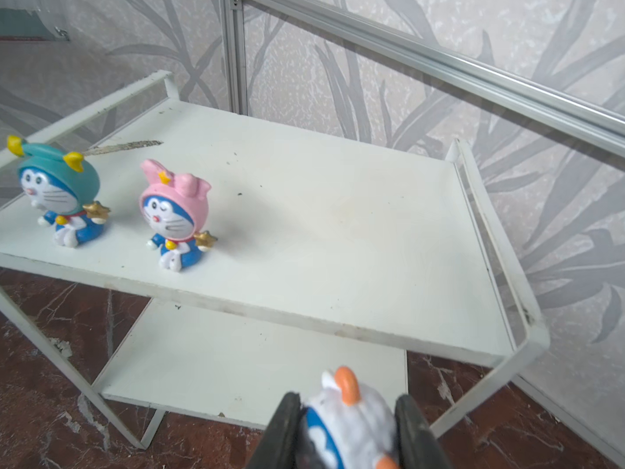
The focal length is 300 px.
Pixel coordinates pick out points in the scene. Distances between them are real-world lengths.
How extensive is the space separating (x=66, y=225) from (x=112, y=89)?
55.9 centimetres

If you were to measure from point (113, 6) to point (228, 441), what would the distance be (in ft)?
2.18

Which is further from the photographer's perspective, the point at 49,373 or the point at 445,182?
the point at 49,373

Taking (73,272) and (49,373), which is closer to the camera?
(73,272)

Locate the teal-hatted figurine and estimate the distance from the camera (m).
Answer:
(60, 194), 0.150 m

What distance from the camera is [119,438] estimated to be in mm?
399

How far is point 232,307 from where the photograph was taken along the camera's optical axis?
0.16 m

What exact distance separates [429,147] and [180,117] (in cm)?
36.3

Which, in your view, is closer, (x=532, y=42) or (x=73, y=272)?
(x=73, y=272)

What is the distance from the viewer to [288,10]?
0.53 metres

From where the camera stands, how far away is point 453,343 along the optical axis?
0.481 ft

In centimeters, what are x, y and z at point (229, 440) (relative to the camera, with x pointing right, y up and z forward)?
(-10.7, -25.4, 40.3)

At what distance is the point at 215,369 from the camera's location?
0.995 feet

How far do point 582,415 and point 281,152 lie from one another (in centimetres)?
62.4

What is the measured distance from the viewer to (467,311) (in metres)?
0.16

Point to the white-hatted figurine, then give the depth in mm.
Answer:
(355, 427), 72 mm

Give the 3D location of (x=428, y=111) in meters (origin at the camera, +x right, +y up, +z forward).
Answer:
(0.183, 0.180, 0.450)

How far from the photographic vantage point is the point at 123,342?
0.32 metres

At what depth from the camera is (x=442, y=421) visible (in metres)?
0.20

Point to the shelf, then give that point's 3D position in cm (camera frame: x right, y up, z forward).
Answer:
[344,226], at (2.2, 0.5, 20.2)
